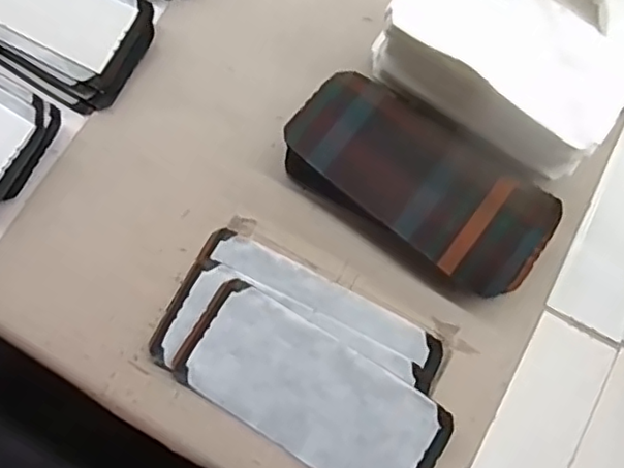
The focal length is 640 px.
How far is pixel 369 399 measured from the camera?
39.9 cm

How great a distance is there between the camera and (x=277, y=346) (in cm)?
40.7

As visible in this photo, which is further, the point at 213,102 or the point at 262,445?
the point at 213,102

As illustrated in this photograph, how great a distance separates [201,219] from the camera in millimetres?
424

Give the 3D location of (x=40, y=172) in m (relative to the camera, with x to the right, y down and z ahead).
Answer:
(-0.179, -0.042, 0.425)

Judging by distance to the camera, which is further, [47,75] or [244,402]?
[47,75]

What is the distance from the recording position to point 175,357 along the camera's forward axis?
0.402 metres

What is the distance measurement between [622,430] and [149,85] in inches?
14.97

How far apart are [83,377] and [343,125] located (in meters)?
0.224

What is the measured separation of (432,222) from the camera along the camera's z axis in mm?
396

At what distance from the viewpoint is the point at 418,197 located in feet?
1.308

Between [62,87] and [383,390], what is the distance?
293mm

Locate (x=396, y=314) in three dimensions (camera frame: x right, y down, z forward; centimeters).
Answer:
(5.4, 5.0, 40.9)

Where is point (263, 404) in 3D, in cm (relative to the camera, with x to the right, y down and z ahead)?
(-2.9, 10.2, 39.8)

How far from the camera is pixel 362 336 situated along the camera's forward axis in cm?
40.7

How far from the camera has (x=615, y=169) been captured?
1.405 ft

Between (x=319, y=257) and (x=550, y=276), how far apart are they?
151mm

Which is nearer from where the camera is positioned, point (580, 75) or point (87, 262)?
point (580, 75)

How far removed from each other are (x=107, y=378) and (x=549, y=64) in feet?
1.078

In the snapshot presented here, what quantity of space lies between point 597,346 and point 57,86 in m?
0.397

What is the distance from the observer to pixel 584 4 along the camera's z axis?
1.486 feet
